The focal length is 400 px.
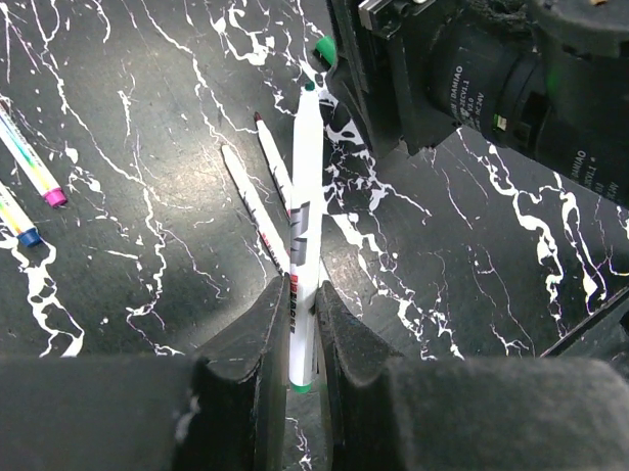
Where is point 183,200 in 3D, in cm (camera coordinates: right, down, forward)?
(-8.3, -2.2, 25.3)

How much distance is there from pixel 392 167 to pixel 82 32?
8.58 inches

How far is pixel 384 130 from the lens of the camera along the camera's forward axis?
215 mm

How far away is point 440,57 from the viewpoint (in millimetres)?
167

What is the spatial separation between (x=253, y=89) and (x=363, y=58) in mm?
115

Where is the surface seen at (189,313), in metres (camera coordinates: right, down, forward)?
(-0.079, 0.049, 0.254)

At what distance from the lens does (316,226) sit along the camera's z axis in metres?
0.128

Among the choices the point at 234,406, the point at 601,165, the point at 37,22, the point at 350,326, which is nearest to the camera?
the point at 234,406

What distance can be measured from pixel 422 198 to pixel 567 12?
0.232 m

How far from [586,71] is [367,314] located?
22.5cm

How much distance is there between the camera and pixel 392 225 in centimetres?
29.8

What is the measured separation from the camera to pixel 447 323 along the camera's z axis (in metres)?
0.312

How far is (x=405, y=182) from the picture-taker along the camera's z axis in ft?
0.989

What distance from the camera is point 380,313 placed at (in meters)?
0.294

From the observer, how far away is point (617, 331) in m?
0.367

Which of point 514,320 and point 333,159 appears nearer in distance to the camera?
point 333,159

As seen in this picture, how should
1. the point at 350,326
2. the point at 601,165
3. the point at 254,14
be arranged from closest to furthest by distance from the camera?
the point at 350,326
the point at 601,165
the point at 254,14

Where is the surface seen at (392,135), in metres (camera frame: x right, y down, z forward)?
(0.043, -0.055, 0.221)

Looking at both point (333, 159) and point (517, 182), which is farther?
point (517, 182)

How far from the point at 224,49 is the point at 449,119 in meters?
0.153

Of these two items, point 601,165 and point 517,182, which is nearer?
point 601,165

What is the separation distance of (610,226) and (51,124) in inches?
17.61

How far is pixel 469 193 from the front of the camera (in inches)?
12.56
